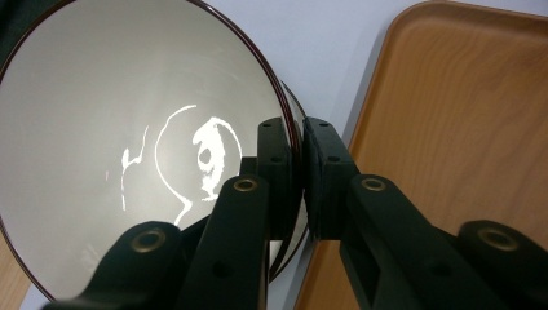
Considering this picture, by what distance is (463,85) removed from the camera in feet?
0.645

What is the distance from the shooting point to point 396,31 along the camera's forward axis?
20.7cm

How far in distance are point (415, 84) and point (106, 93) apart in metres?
0.203

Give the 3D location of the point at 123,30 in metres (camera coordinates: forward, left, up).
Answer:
(0.137, 0.074, 0.061)

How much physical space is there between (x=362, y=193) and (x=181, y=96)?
12.3 cm

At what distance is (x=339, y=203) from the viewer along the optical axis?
83 mm

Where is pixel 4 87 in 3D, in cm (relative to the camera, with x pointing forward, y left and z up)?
(13.4, 13.0, 3.3)

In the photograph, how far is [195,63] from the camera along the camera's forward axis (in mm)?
143

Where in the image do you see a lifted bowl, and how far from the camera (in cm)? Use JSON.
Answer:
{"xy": [129, 149], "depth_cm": 17.1}

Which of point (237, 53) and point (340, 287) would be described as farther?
point (340, 287)

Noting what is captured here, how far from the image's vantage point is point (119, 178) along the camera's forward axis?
17.1 cm

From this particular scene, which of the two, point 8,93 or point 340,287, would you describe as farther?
point 340,287

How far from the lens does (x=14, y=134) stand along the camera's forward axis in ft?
0.470

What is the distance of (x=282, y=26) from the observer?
23.5cm

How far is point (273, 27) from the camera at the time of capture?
23.6 centimetres

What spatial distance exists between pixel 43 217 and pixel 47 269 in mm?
28

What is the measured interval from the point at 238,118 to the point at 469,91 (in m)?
0.165

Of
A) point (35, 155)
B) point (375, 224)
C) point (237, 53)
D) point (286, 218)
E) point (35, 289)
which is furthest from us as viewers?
point (35, 289)
